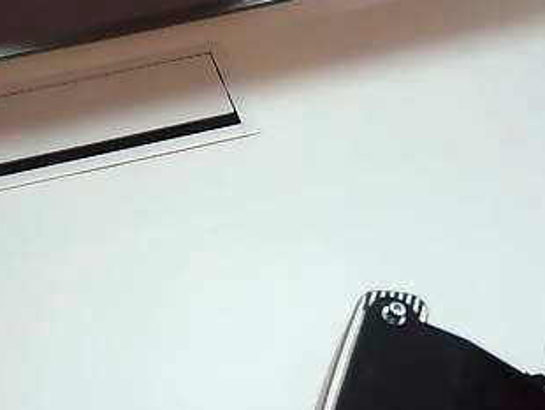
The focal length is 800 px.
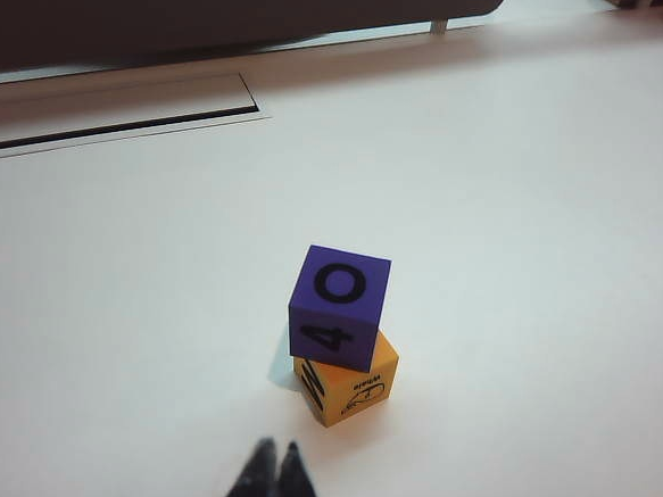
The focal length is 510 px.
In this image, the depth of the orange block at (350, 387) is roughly 31.9 cm.
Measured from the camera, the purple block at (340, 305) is 28.6 cm away.
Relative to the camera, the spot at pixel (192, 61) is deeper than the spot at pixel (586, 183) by 14.4 cm.
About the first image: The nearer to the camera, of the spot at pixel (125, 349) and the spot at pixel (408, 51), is the spot at pixel (125, 349).
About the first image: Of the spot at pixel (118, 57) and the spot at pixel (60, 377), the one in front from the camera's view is the spot at pixel (60, 377).
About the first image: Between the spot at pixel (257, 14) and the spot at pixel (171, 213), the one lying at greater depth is the spot at pixel (257, 14).
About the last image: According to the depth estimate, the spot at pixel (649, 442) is 34.7 cm from the camera.
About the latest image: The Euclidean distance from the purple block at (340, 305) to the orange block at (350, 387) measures 6.4 cm.
